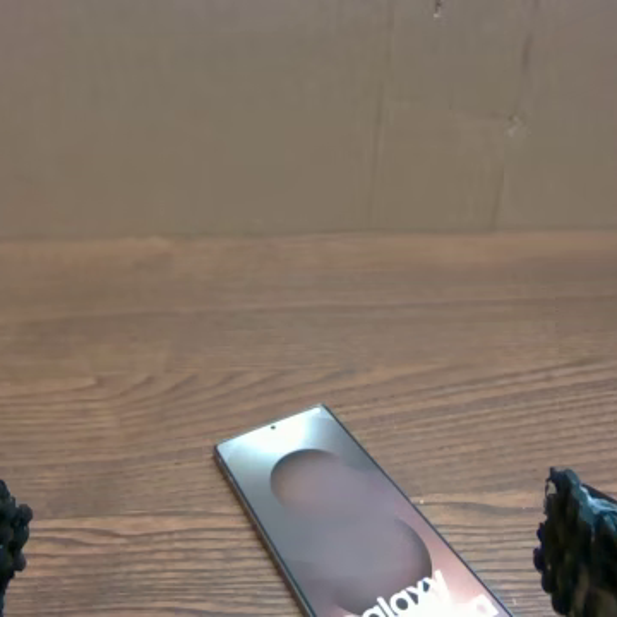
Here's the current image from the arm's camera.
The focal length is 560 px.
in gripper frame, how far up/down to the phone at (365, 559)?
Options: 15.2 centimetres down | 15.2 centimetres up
15.2 centimetres down
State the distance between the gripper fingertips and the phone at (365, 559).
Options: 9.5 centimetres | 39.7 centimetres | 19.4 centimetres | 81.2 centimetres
19.4 centimetres
